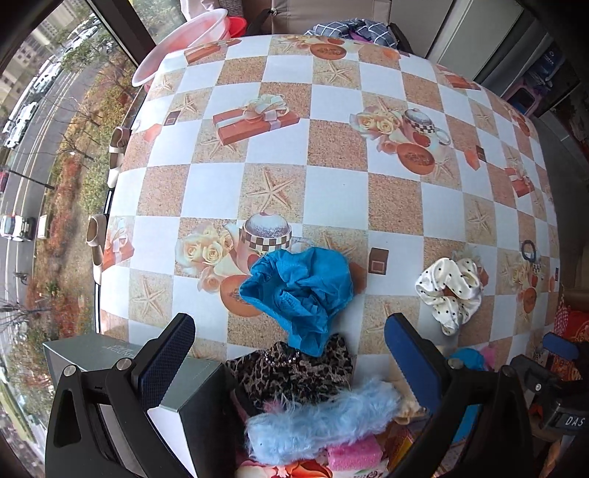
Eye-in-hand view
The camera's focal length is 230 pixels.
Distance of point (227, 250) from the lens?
0.22 meters

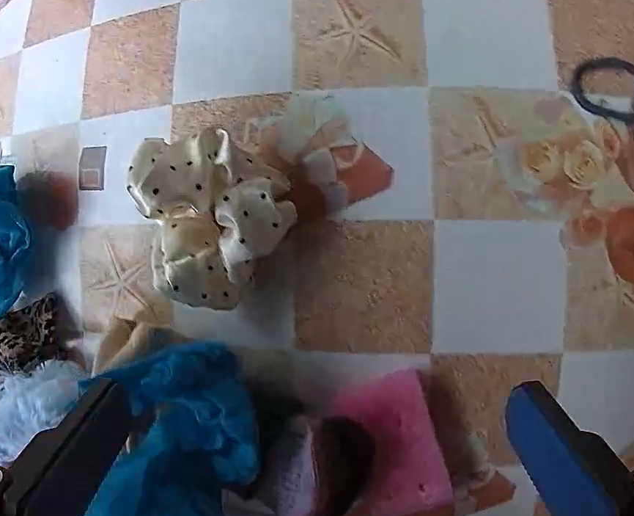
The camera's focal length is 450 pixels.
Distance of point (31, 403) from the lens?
0.18 meters

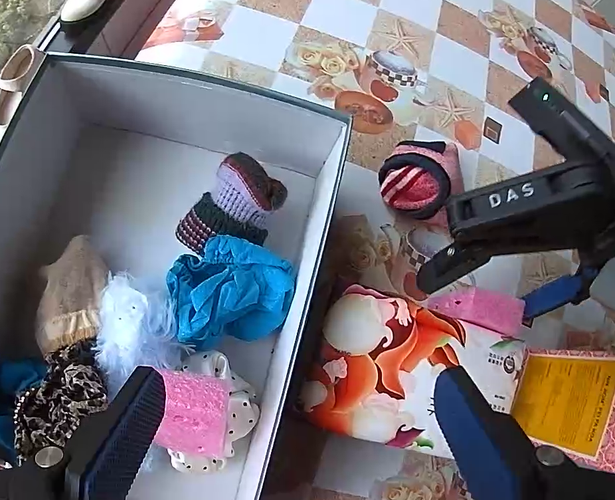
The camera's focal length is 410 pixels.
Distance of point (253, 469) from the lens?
0.21 meters

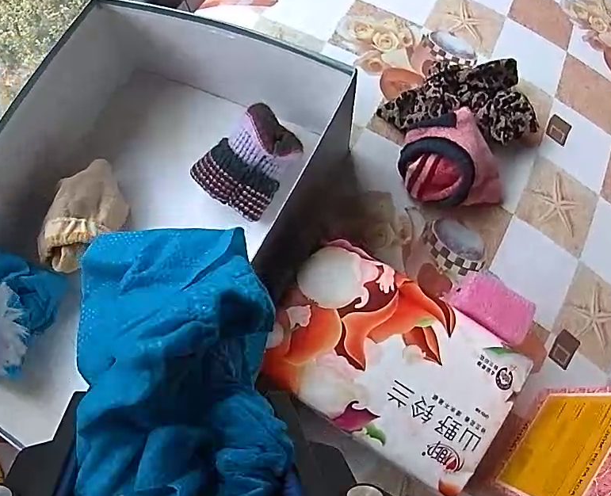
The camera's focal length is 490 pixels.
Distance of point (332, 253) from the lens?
0.28 meters

